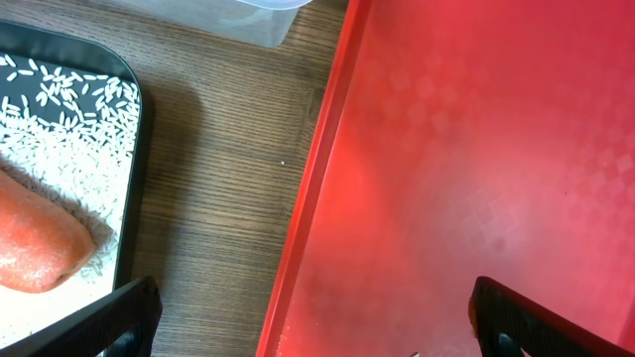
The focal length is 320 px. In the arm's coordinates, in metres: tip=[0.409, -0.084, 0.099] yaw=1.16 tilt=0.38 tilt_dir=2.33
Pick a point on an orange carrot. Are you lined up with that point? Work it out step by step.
Orange carrot: at (36, 243)
Where the gripper would land: (289, 215)
Error right in the picture ~ -0.118 m
Error up in the picture ~ -0.002 m
Picture right, in the arm's axes = (cos(yaw), sin(yaw)) = (cos(1.16), sin(1.16)) = (0.399, 0.917)
Picture up, in the arm's axes = (-sin(yaw), cos(yaw)) = (-0.917, 0.399)
Move = error right * picture right + error up * picture up = -0.118 * (0.399, 0.917) + (-0.002) * (-0.917, 0.399) = (-0.045, -0.109) m
Target = tip + move = (0.409, -0.084) + (-0.045, -0.109) = (0.364, -0.193) m
Distance to move = sqrt((-0.045)**2 + (-0.109)**2) = 0.118 m
Lined up (within 0.02 m)? 0.118 >= 0.02, so no
